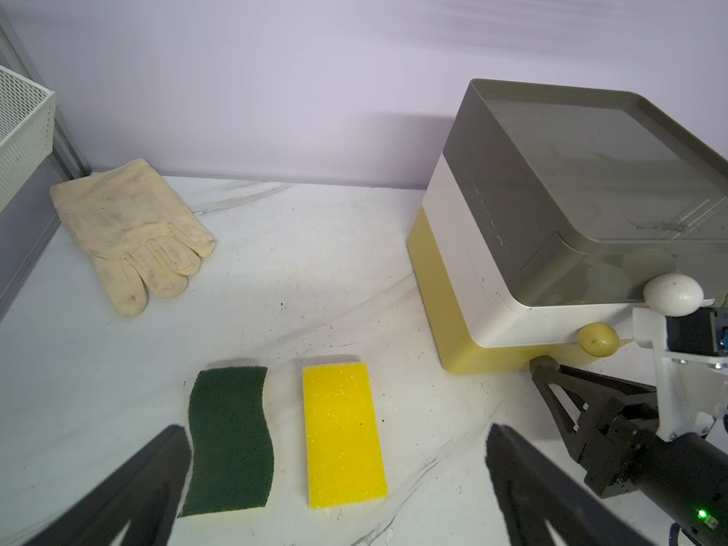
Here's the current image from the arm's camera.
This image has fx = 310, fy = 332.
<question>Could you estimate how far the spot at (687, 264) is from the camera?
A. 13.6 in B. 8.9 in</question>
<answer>B</answer>
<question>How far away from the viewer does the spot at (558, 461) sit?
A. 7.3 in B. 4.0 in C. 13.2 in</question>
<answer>C</answer>
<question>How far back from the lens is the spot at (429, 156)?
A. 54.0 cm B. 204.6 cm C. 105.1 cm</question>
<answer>A</answer>
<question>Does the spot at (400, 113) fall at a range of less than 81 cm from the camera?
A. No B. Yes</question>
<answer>B</answer>
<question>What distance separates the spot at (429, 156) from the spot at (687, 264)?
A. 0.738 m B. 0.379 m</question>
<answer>B</answer>
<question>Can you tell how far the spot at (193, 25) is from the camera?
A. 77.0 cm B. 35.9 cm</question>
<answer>B</answer>
